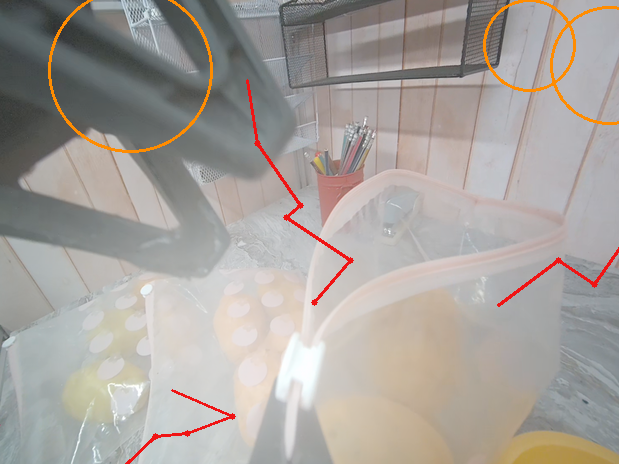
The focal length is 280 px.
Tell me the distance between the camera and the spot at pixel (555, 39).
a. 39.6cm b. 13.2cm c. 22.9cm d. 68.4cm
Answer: a. 39.6cm
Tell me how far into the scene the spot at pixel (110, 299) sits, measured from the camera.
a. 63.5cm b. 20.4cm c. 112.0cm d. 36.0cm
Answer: d. 36.0cm
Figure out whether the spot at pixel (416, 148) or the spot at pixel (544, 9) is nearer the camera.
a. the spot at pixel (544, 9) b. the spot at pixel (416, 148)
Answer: a. the spot at pixel (544, 9)
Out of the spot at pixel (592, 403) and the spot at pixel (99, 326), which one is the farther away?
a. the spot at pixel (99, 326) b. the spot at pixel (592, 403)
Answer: a. the spot at pixel (99, 326)
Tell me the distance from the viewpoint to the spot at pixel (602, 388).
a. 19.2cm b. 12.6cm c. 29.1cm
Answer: c. 29.1cm
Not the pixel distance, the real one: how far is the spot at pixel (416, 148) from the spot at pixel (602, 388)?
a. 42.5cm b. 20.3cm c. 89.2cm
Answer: a. 42.5cm
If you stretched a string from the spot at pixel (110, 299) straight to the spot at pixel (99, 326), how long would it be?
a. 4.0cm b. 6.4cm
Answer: a. 4.0cm
